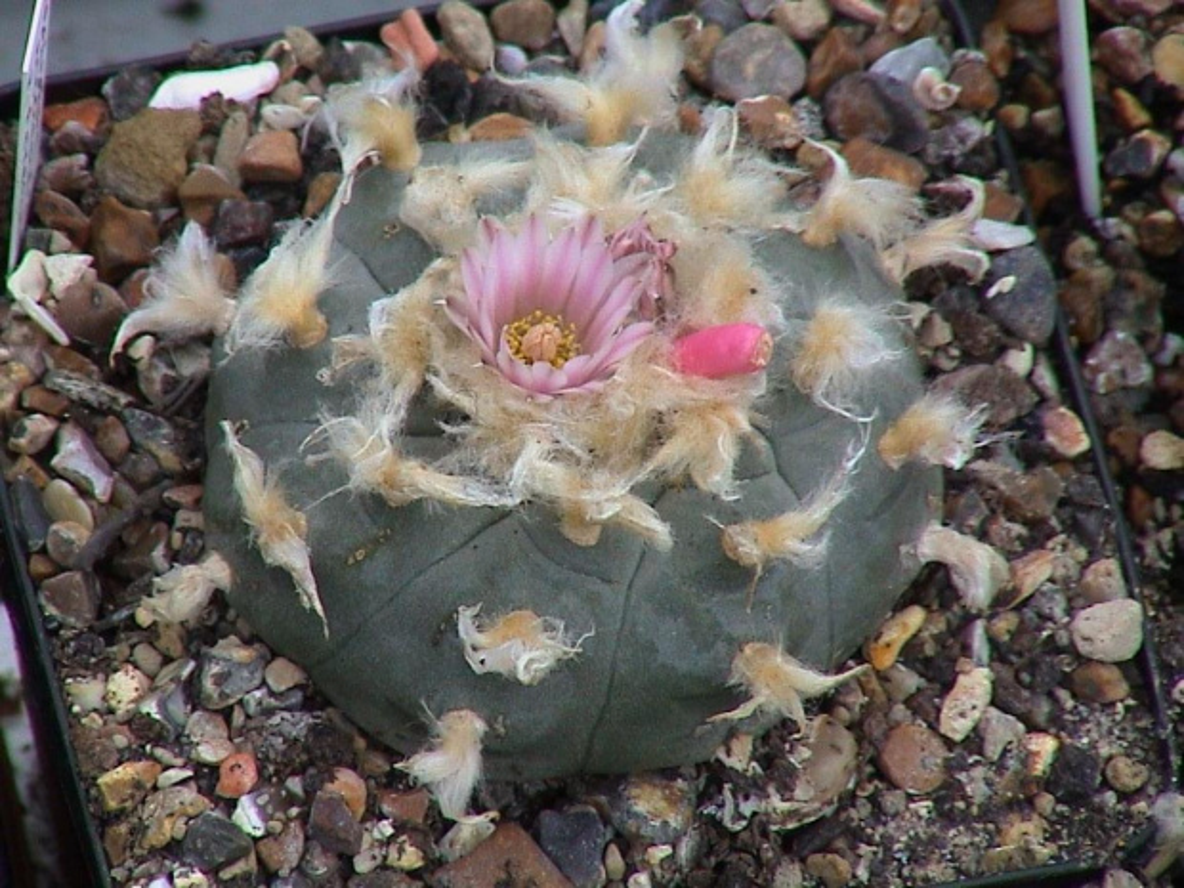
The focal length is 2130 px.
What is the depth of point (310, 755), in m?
0.264
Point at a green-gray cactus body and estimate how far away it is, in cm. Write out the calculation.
Pixel: (526, 549)
Endpoints: (211, 526), (921, 526)
Span in pixels = 921 - 211 = 710 px
Actual span ~ 8.0 cm
Depth = focal length * actual span / span in pixels = 2130 * 8.0 / 710 = 24.0 cm
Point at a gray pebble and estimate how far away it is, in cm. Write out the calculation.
Pixel: (757, 63)
Endpoints: (711, 67), (804, 62)
Span in pixels = sqrt((804 - 711)**2 + (67 - 62)**2) = 93 px
Actual span ~ 1.3 cm
Depth = focal length * actual span / span in pixels = 2130 * 1.3 / 93 = 29.8 cm
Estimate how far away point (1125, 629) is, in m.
0.280
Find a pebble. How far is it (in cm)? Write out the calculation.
Pixel: (148, 157)
Endpoints: (115, 195), (190, 111)
Span in pixels = sqrt((190 - 115)**2 + (195 - 111)**2) = 113 px
Actual span ~ 1.5 cm
Depth = focal length * actual span / span in pixels = 2130 * 1.5 / 113 = 28.3 cm
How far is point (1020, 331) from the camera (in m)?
0.296
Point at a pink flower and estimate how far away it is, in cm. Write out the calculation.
Pixel: (549, 304)
Endpoints: (461, 264), (636, 344)
Span in pixels = sqrt((636 - 461)**2 + (344 - 264)**2) = 192 px
Actual span ~ 2.1 cm
Depth = focal length * actual span / span in pixels = 2130 * 2.1 / 192 = 23.3 cm
